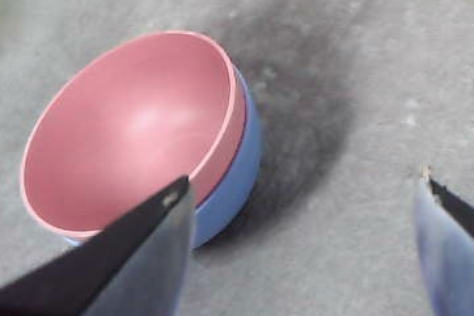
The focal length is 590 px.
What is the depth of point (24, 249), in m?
0.459
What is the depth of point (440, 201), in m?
0.116
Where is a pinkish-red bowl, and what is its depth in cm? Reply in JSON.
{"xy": [131, 133], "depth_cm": 43.9}
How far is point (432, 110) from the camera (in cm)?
40.4
